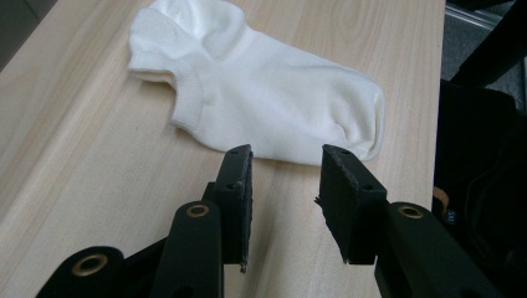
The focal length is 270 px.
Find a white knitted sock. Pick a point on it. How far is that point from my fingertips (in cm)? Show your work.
Where the fingertips would meet: at (286, 166), depth ~ 11.4 cm
White knitted sock: at (266, 96), depth ~ 15.6 cm
Forward = object depth - fingertip depth = 15.6 - 11.4 = 4.2 cm
Right of the fingertips ~ -0.8 cm
Down from the fingertips ~ -3.8 cm
Straight-line distance = sqrt(forward**2 + right**2 + down**2) = sqrt(4.2**2 + (-0.8)**2 + (-3.8)**2) = 5.7 cm
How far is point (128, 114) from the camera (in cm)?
14.8
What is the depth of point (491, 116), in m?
0.288
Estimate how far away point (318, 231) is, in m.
0.141
